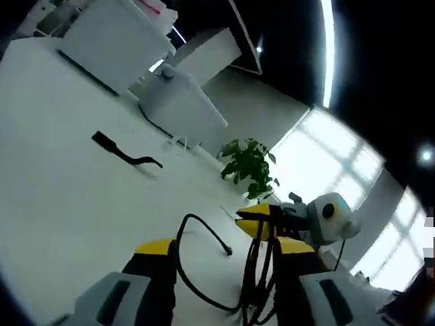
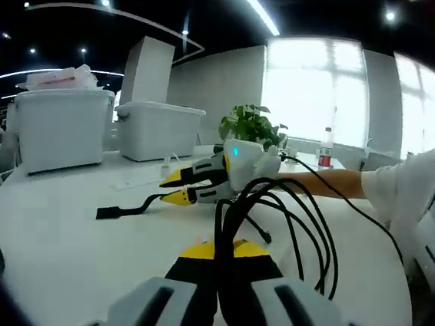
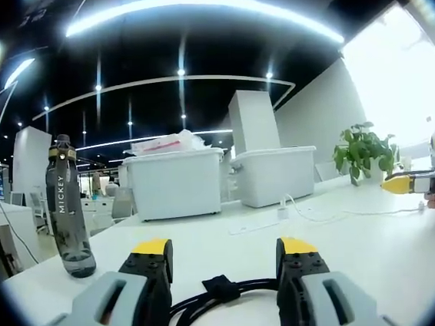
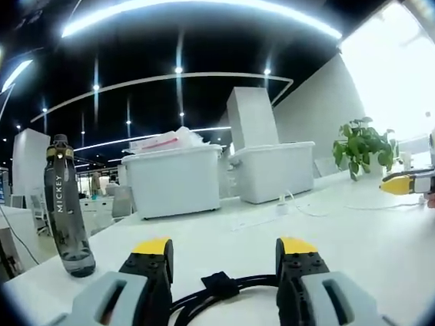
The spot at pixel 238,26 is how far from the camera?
Approx. 68.0 in.
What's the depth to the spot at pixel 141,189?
Approx. 24.4 in.
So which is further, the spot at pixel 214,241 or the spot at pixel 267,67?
The spot at pixel 267,67.
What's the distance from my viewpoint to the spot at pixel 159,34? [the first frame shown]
Approx. 15.5 in.
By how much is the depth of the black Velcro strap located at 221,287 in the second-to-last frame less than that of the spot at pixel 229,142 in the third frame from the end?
3.1 in.
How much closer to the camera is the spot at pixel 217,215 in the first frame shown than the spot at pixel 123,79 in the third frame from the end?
84.5 in.
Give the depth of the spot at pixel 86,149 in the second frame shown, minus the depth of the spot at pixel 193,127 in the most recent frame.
-185.3 in.
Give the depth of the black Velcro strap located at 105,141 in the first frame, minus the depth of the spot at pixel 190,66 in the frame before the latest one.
-89.7 in.
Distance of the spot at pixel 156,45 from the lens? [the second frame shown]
Approx. 90.8 in.
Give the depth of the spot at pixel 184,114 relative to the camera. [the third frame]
Approx. 166.9 in.
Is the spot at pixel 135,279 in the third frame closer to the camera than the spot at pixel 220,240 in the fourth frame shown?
Yes.
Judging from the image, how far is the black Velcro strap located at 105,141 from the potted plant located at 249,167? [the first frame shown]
Approx. 33.1 in.
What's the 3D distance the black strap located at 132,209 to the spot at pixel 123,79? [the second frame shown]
Approx. 132.6 in.
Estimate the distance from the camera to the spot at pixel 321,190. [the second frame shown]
Approx. 11.7 in.
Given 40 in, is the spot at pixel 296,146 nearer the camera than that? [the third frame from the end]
No.
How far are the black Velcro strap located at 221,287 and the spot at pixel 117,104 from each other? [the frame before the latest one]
Approx. 166.1 in.
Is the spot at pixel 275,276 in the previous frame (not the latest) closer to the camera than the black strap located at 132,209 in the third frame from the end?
Yes.
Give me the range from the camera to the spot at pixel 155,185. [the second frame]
Approx. 15.7 in.
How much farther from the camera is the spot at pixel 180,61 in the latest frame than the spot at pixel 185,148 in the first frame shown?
63.5 in.
